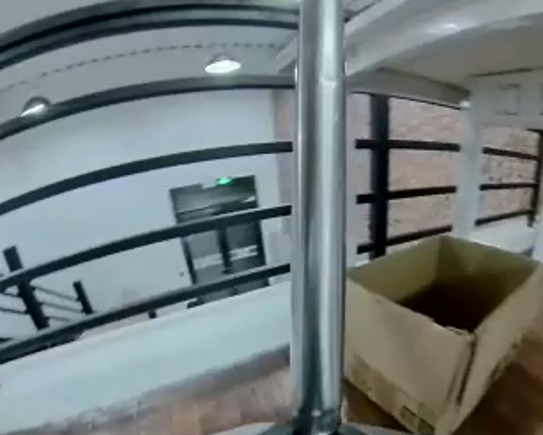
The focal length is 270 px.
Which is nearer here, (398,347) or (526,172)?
(398,347)

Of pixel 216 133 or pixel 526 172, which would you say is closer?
pixel 526 172

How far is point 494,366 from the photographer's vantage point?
1.227ft

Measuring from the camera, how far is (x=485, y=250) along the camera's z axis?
1.933 ft

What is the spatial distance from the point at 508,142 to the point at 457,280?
70.97 inches

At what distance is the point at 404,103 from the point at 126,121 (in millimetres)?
4963

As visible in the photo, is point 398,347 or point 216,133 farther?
point 216,133

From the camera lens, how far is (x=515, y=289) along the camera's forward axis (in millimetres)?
504

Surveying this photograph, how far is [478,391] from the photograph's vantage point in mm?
360

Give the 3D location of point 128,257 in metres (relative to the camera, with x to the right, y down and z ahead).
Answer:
(-2.953, 0.677, 5.361)

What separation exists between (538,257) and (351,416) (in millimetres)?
1212

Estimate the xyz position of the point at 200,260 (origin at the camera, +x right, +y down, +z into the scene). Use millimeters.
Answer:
(-1687, 970, 6368)

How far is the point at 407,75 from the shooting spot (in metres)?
0.584

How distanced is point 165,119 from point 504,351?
6.186m

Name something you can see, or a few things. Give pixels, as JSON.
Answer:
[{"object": "handle", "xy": [319, 204]}]

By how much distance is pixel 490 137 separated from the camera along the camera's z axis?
181.3 centimetres

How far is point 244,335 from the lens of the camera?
721 mm

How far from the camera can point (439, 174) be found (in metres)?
2.348
